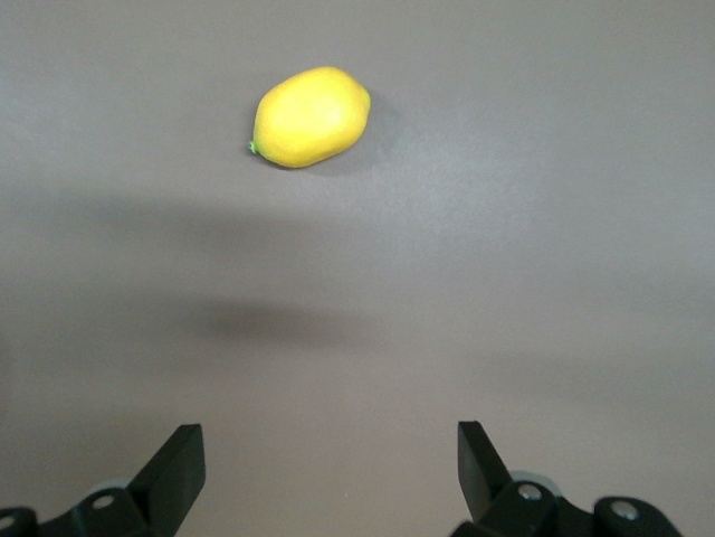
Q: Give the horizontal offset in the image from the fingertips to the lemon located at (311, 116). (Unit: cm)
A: 1.9 cm left.
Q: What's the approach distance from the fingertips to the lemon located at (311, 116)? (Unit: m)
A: 0.123 m.
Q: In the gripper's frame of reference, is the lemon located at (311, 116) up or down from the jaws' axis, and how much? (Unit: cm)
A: 14.2 cm up.
